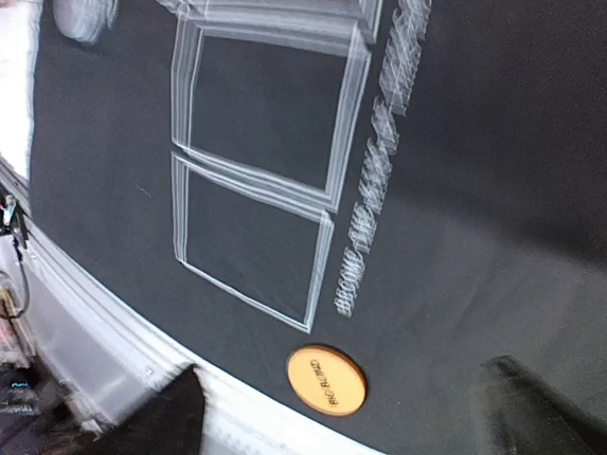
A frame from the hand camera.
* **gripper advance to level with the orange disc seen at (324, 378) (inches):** 3.0
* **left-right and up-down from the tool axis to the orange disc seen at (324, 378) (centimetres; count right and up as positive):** [-1.1, -10.1]
